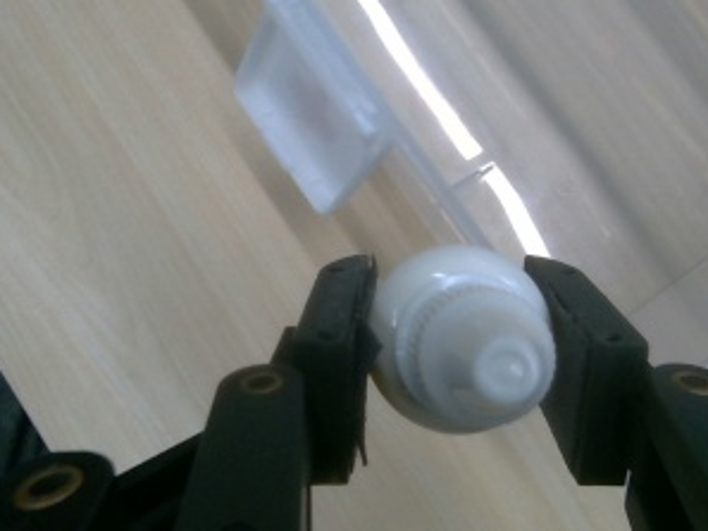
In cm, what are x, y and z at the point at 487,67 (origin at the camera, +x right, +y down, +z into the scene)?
(7.0, -10.3, 26.4)

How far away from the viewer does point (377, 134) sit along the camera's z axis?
16.8cm

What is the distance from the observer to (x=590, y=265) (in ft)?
0.833

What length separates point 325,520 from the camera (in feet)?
0.831

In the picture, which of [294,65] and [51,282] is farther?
[51,282]

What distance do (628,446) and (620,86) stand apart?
24.4 cm

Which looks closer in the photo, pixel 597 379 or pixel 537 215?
pixel 597 379

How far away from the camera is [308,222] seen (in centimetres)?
26.4

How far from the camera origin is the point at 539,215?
257 millimetres

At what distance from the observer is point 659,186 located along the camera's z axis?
255 mm

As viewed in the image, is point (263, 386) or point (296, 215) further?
point (296, 215)

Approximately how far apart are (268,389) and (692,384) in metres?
0.057

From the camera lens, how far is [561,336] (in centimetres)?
8.2

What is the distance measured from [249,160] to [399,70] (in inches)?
3.56

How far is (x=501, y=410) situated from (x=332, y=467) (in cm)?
2.6

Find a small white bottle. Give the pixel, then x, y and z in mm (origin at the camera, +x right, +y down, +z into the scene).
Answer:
(463, 336), at (15, 10, 72)

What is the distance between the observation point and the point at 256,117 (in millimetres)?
217

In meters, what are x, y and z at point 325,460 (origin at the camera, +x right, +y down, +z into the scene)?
(-0.004, 0.029, 0.077)
